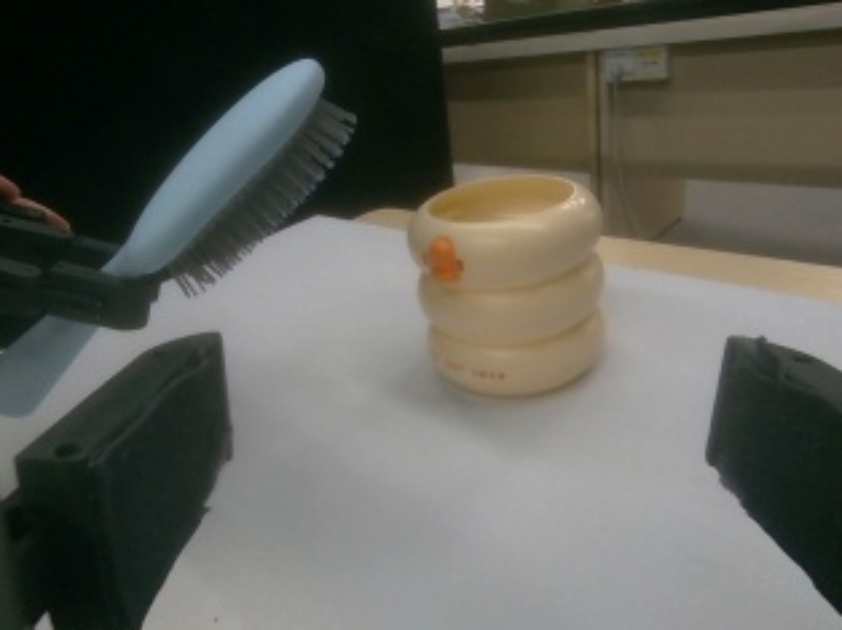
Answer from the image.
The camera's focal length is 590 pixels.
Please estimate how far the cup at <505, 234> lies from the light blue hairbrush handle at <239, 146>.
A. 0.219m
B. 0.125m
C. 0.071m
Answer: B
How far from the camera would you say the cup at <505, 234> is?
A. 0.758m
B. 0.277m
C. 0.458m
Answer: B
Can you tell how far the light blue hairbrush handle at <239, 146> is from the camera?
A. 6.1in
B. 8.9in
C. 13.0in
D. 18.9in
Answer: B
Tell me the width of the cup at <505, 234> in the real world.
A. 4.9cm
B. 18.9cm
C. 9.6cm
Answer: C
